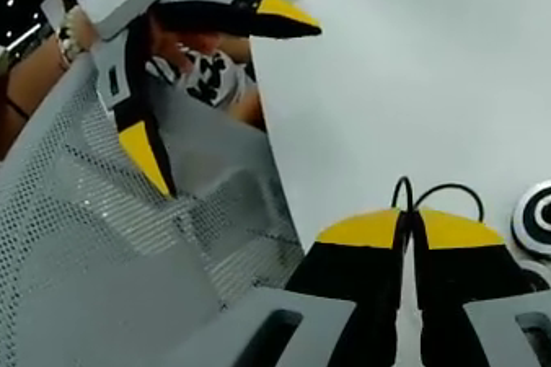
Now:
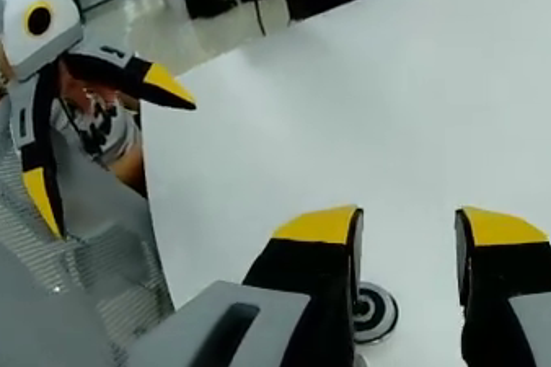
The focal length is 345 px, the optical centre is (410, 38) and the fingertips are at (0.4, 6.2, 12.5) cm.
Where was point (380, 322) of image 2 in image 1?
out of view
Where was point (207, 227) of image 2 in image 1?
[338, 154]
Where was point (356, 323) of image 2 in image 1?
[547, 233]
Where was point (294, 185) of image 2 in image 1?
[426, 98]
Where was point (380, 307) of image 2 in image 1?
out of view
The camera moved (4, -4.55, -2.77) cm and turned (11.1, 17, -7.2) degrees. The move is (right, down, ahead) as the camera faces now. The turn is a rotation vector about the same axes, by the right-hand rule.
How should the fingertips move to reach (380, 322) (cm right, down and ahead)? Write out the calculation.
Same point in image 1: out of view, so can't triangulate
Depth ~ 15.2 cm
Right of the camera ~ -1.7 cm
Down from the camera ~ 16.7 cm
From the fingertips = (right, down, depth) - fingertips = (-1.7, 16.7, 15.2) - (0.4, 6.2, 12.5) = (-2.1, 10.5, 2.7) cm
Would closing now pinch that exact spot? no
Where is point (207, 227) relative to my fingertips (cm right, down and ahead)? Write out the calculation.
Same point in image 1: (338, 154)
Lens distortion: too large to triangulate
Depth ~ 23.3 cm
Right of the camera ~ -17.9 cm
Down from the camera ~ 16.8 cm
From the fingertips = (right, down, depth) - fingertips = (-17.9, 16.8, 23.3) - (0.4, 6.2, 12.5) = (-18.3, 10.6, 10.8) cm
Would closing now pinch that exact spot? no
